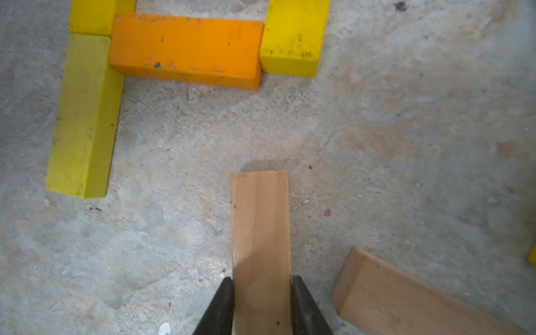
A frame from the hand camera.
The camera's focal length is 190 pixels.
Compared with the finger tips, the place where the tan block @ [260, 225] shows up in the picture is higher.
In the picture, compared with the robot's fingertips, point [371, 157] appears higher.
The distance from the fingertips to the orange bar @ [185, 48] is 123 millimetres.
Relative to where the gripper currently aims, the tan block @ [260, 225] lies 0 millimetres to the left and 28 millimetres up.
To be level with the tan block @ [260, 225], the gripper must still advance 9 millimetres.
